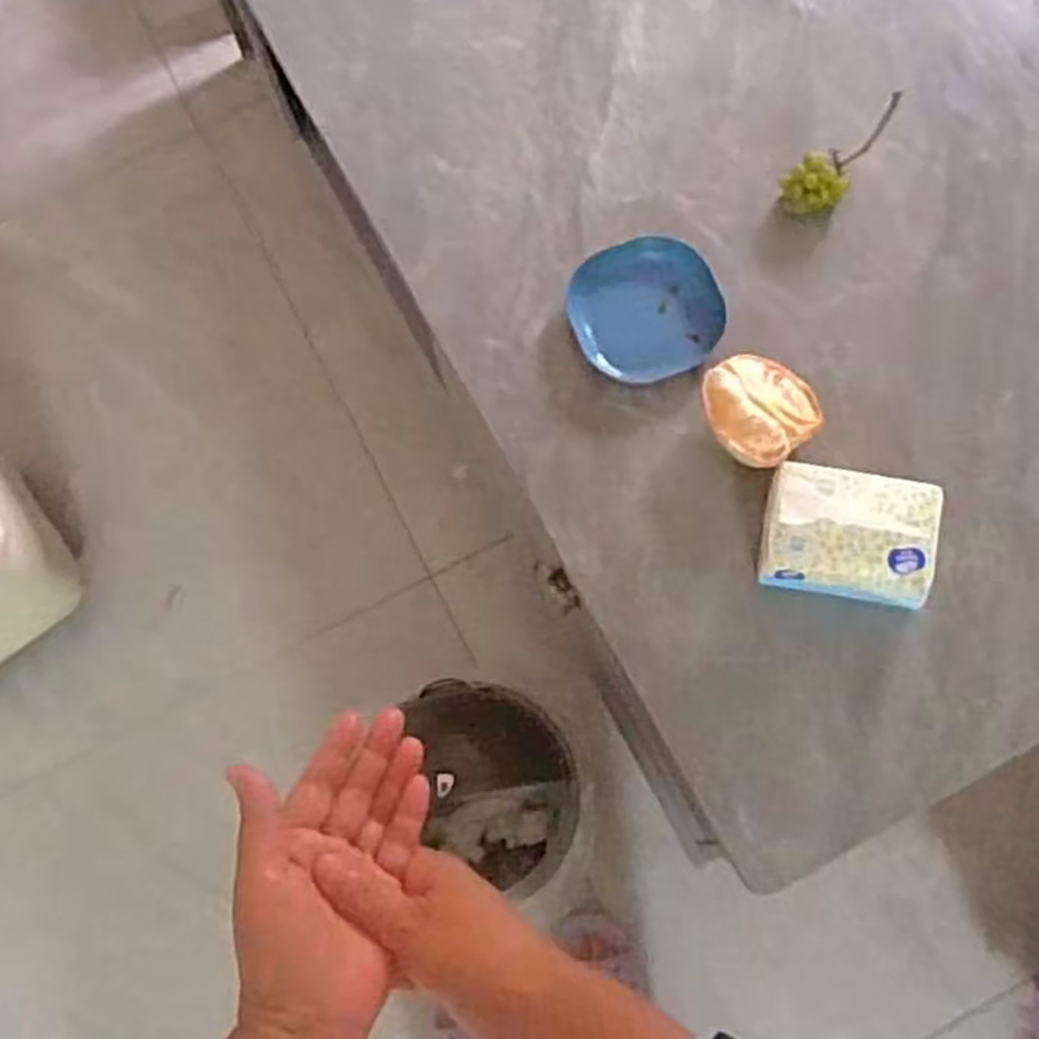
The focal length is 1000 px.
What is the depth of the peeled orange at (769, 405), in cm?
83.8
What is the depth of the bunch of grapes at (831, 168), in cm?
89.0
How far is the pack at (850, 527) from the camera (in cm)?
80.5
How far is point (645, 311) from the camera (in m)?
0.867
